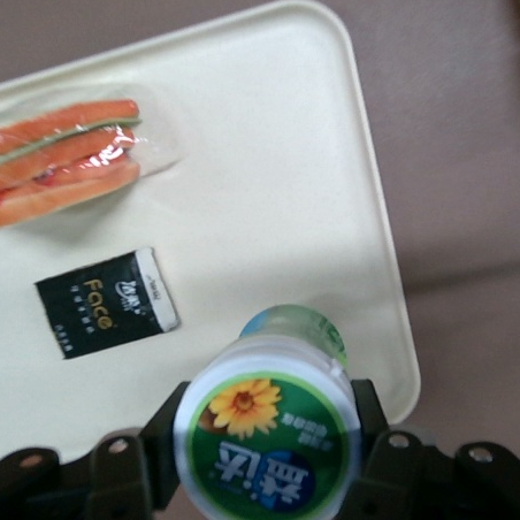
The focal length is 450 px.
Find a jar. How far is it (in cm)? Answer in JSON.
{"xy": [270, 429], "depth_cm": 12.3}
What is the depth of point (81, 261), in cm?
29.9
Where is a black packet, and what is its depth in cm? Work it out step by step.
Pixel: (106, 303)
Edge pixels: (95, 265), (120, 344)
Size in the image = √((120 − 95)² + (344 − 265)²) = 83 px
True size ≈ 5.1 cm
Depth = focal length × true size / size in the image = 450 × 5.1 / 83 = 27.7 cm
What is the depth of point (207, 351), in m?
0.299
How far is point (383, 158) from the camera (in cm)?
26.9
